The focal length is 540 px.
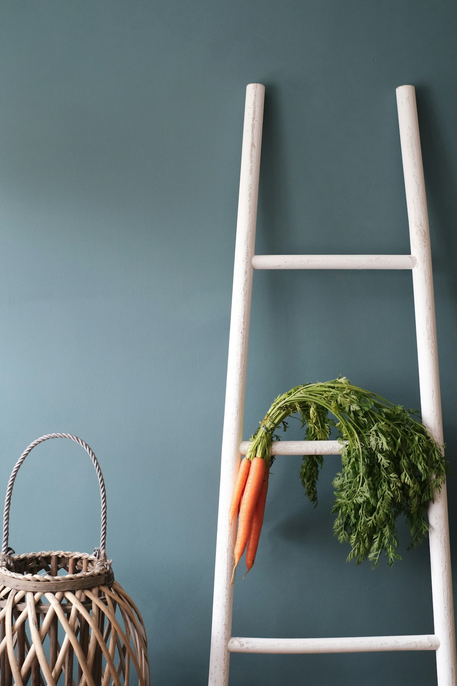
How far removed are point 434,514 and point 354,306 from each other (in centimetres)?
51

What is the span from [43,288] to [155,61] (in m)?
0.63

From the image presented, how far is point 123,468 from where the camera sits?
1.29m

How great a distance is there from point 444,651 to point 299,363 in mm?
683

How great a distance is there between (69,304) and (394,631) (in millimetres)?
1110

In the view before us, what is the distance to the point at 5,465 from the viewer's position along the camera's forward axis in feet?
4.23

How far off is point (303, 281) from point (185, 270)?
291mm

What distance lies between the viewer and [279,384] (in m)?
1.30

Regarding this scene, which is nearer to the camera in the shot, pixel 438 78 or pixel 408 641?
pixel 408 641

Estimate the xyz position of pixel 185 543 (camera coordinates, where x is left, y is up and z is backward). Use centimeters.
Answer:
(10, -48, -129)

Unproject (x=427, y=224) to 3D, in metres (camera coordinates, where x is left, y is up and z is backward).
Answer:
(-0.46, 0.27, -1.23)

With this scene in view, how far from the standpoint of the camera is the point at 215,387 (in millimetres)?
1303

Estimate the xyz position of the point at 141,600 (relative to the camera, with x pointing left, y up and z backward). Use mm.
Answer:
(207, -616, -1280)

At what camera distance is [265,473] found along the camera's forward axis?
1131mm

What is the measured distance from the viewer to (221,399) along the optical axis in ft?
4.27

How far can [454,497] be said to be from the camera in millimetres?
1303

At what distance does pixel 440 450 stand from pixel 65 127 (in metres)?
1.16

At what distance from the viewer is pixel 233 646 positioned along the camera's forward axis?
3.67 feet

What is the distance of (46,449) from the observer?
1291mm
